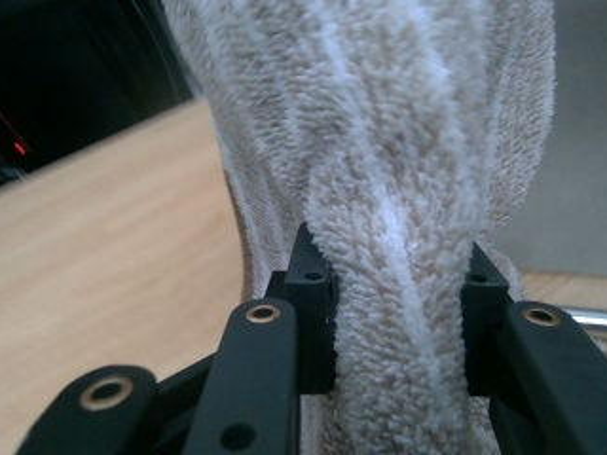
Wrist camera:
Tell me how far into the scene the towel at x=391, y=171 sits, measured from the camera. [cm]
7.6 centimeters.
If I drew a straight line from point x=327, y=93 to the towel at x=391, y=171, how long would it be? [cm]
1.9 centimeters.
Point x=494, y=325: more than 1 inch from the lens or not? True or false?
True.
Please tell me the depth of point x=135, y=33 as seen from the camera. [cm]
153.3 centimeters.
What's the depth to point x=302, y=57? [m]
0.077 meters.
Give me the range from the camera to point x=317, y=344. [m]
0.077 meters.
